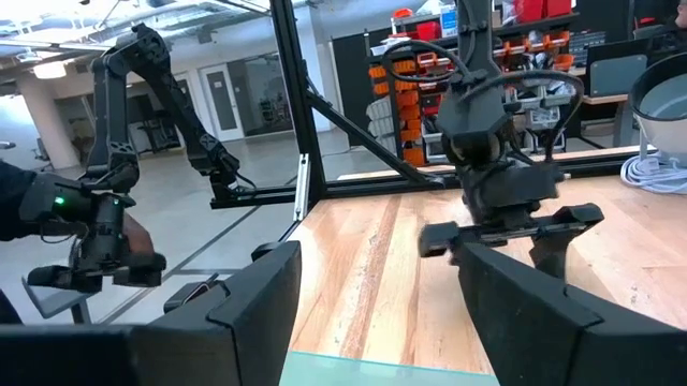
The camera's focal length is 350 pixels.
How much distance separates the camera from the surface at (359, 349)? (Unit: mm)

About 327 millimetres from the camera.

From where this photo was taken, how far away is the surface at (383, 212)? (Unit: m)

It's 0.637 metres away.

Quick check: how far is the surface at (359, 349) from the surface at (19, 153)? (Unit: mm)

My estimate is 5957 millimetres.

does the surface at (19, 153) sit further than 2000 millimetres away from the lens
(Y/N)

Y.

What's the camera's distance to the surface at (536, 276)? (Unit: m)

Estimated at 0.078 metres.

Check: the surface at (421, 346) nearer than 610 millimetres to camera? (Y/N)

Y.

